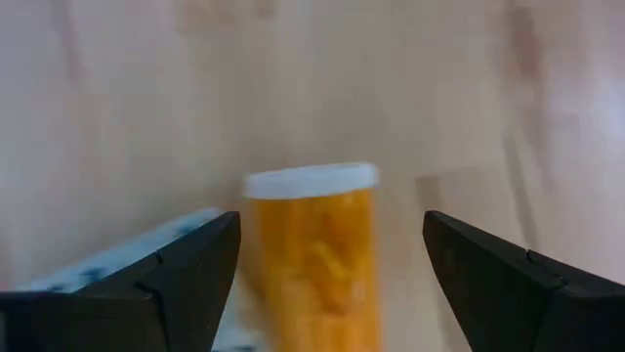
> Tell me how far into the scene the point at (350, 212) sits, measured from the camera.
That's 4.6 inches.
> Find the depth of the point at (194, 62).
About 5.4 inches.
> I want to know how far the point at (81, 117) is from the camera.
Looks like 5.4 inches.
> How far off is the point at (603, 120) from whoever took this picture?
5.5 inches or so.
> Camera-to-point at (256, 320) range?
About 5.4 inches.
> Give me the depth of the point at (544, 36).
5.5 inches, roughly.
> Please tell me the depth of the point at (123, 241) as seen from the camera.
Roughly 5.4 inches from the viewpoint.
